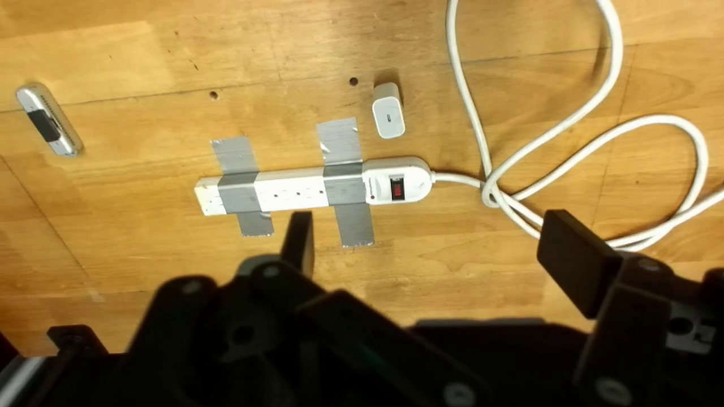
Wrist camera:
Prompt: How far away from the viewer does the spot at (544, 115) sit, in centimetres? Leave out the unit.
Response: 44.2

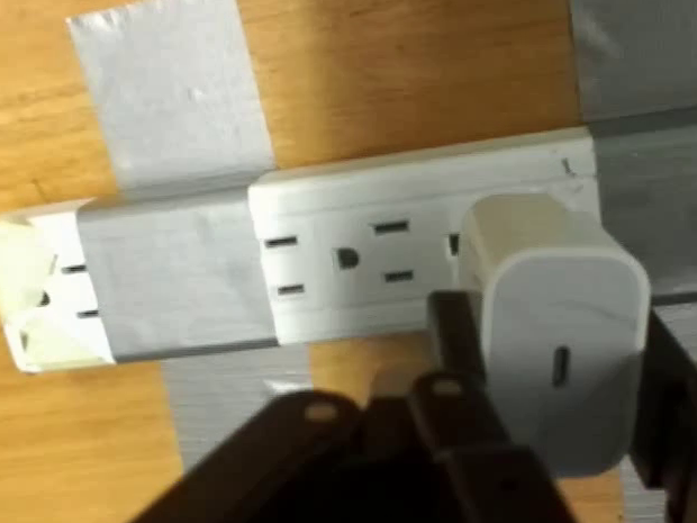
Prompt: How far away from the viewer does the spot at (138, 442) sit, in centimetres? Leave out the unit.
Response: 26.0

